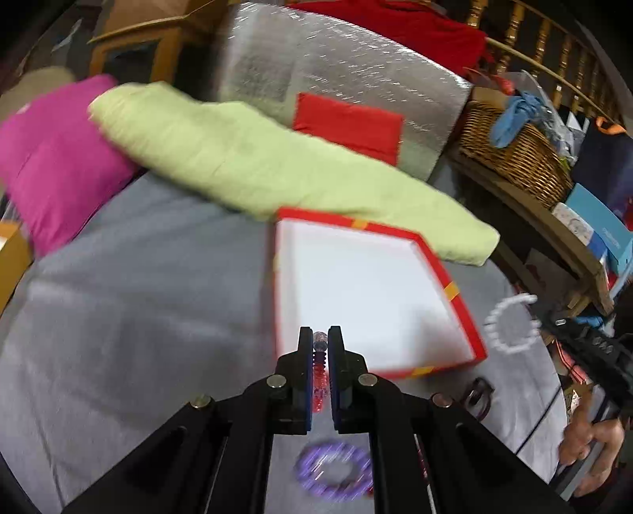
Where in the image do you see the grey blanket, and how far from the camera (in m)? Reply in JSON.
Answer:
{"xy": [131, 316], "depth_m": 0.184}

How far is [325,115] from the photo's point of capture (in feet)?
2.417

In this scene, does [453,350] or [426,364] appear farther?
[453,350]

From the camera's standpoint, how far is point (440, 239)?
442 millimetres

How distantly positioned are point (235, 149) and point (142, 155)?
0.505 ft

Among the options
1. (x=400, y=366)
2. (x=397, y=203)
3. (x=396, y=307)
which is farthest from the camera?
(x=397, y=203)

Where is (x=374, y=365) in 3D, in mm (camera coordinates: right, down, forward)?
(59, 96, 229)

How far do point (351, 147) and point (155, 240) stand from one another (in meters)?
0.726

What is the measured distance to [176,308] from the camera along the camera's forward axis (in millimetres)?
213

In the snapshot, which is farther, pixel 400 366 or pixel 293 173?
pixel 293 173

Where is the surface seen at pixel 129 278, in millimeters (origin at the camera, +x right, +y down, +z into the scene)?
(-210, 8, 213)

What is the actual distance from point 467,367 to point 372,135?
80.4 centimetres

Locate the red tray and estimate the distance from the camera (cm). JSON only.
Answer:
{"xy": [459, 301], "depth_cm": 31.6}

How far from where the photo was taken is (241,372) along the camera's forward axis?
7.54 inches

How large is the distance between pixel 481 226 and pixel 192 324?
1.969 feet

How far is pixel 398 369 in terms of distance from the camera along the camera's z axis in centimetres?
23.3

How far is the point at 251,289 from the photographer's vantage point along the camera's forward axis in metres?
0.268

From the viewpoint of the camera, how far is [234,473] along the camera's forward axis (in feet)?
0.135

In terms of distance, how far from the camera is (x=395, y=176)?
48.1cm
